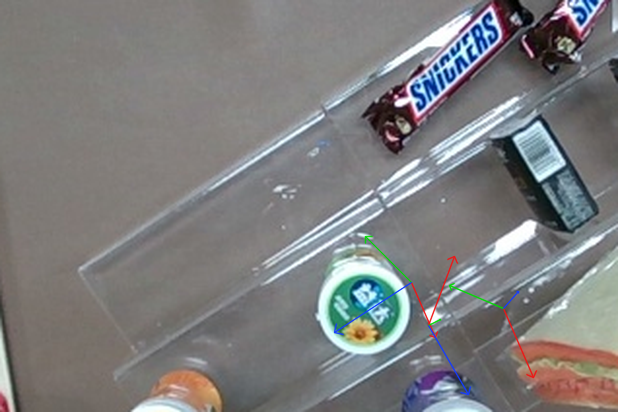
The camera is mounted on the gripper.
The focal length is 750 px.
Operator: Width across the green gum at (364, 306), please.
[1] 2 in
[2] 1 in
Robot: [1]
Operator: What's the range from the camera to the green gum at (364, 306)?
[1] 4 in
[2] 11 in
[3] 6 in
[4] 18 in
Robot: [4]
